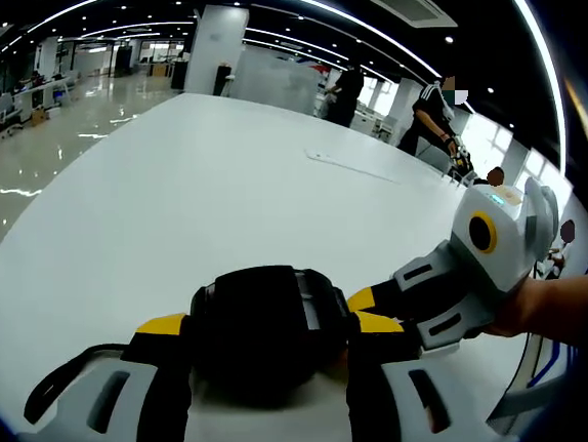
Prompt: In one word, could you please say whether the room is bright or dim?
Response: Bright

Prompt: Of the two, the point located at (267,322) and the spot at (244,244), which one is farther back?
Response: Looks like the spot at (244,244).

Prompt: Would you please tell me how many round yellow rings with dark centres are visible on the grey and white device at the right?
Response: There is one yellow ring with a dark centre on the device.

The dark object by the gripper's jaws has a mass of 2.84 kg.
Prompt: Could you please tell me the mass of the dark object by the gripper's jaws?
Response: The dark object by the gripper's jaws has a mass of 2.84 kg.

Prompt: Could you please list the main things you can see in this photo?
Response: I can see a white tabletop, a dark object by the gripper's jaws, a grey and white handheld device, and people in an office with pillars and ceiling lights.

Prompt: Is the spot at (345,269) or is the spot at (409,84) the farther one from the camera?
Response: The spot at (409,84), I'd say.

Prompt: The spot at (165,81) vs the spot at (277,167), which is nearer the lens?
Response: The spot at (277,167), by the look of it.

